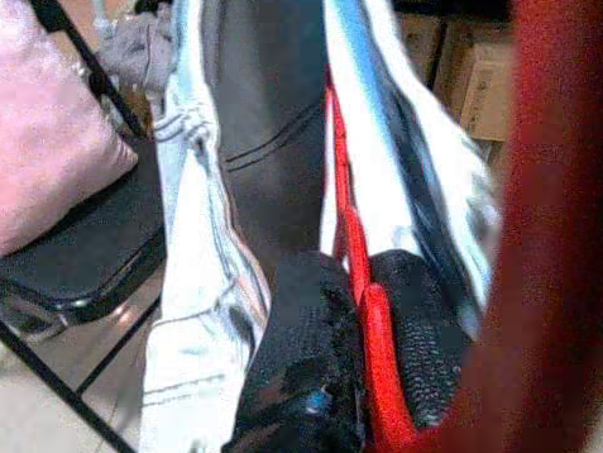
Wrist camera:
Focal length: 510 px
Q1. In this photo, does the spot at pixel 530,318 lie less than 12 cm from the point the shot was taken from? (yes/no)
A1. Yes.

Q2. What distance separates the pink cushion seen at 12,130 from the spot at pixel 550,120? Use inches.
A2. 30.8 in.

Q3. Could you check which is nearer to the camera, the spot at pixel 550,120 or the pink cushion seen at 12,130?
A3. The spot at pixel 550,120.

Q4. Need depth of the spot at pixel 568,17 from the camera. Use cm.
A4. 6.3 cm.

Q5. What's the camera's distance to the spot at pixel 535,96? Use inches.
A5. 2.5 in.

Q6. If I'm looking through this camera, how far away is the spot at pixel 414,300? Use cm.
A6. 7.1 cm.

